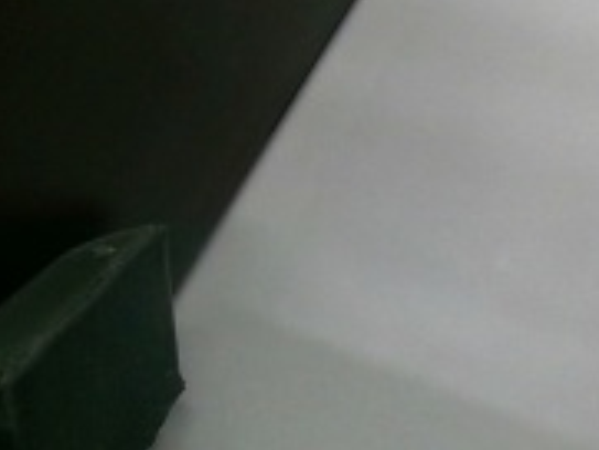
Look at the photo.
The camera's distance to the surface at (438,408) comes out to 13 centimetres.
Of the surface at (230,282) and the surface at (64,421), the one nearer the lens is the surface at (64,421).
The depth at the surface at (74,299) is 8 centimetres.
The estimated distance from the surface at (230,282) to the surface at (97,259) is 6 centimetres.
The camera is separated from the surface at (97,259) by 9 centimetres.
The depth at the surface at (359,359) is 13 centimetres.
